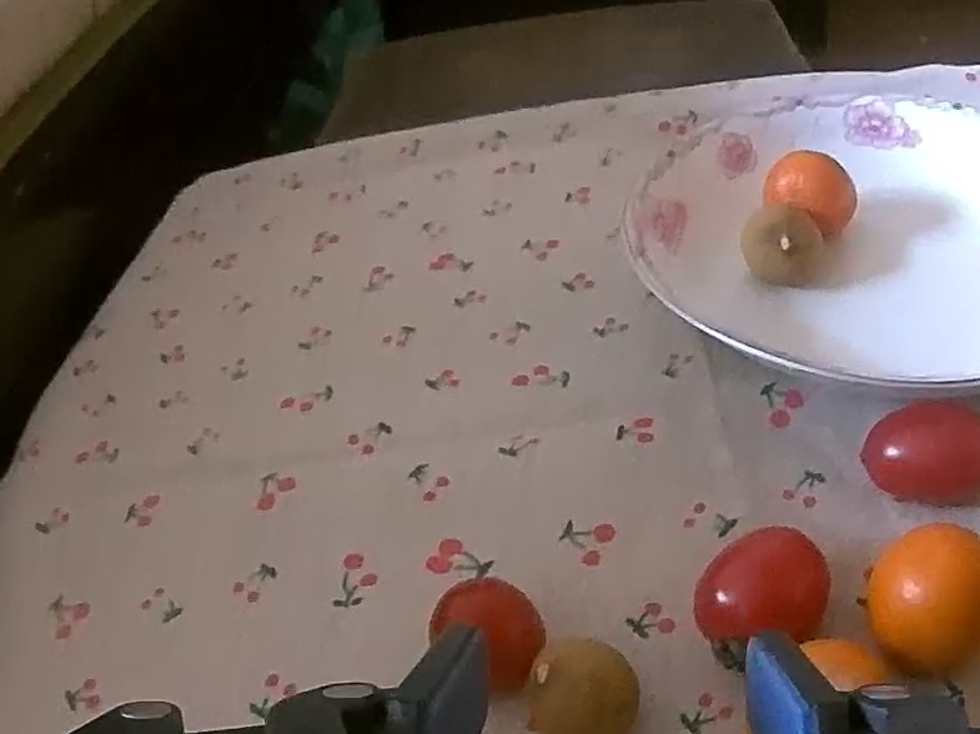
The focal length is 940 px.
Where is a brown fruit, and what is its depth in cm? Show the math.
Position in the image: (579, 685)
Opposite edges: (531, 692), (638, 699)
Size in pixels = √((638 - 531)² + (699 - 692)²) = 107 px
Actual size ≈ 2.4 cm
Distance from the camera = focal length · actual size / size in pixels = 940 · 2.4 / 107 = 21.1 cm
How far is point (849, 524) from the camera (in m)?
0.254
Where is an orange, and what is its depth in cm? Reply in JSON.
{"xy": [934, 584], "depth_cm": 20.3}
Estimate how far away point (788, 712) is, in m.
0.112
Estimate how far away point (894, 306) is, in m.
0.312
